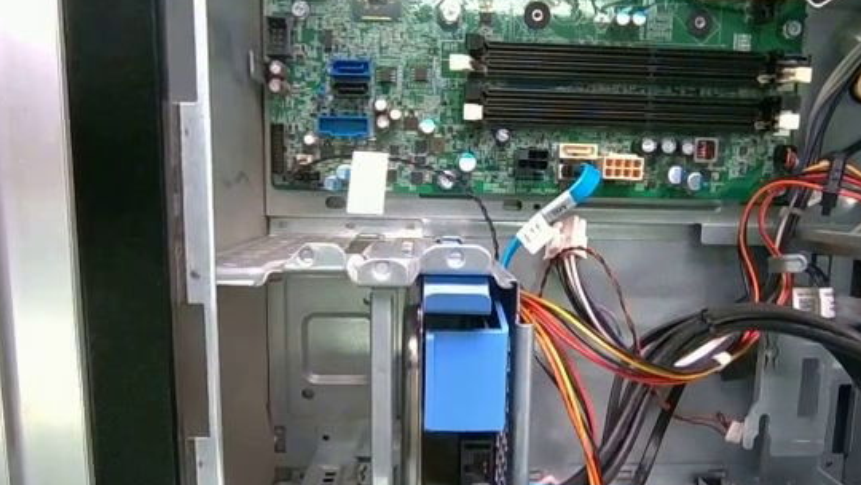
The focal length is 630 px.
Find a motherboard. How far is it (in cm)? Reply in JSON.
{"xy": [504, 40], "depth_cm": 28.2}
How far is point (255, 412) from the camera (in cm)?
27.8
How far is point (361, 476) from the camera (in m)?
0.302
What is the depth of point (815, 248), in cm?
27.7
